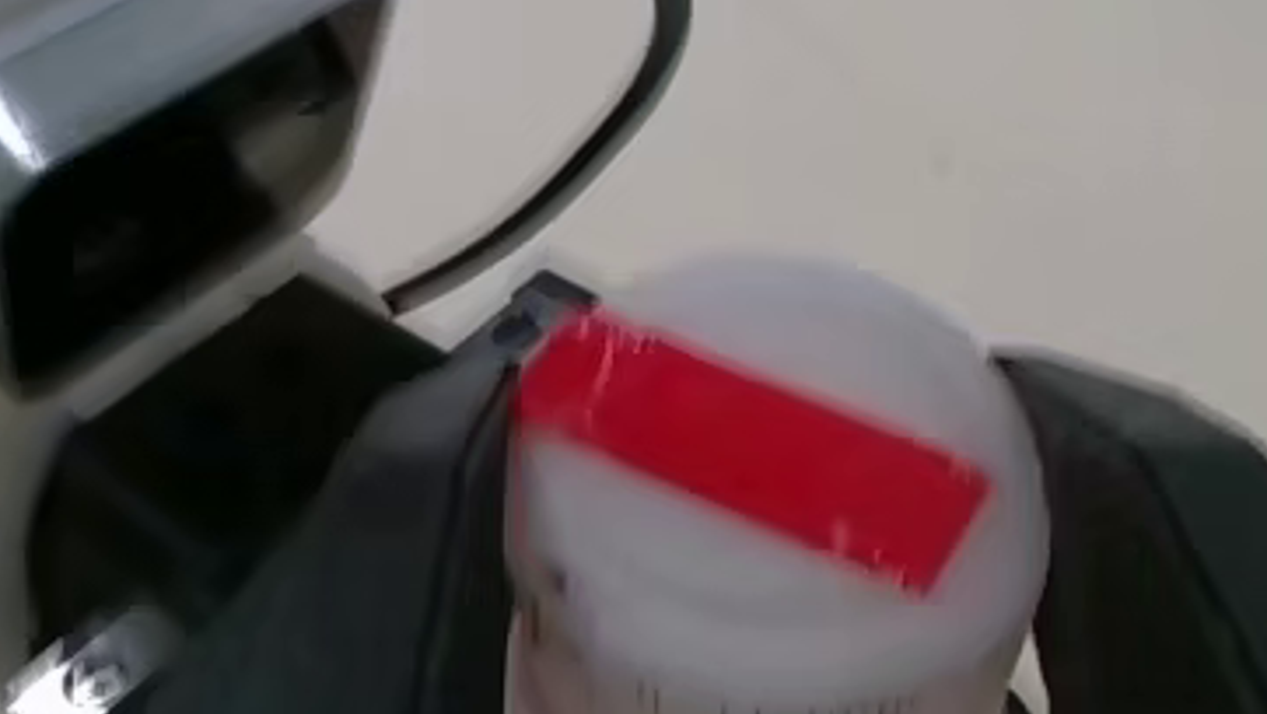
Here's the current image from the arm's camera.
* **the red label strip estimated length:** 29 mm
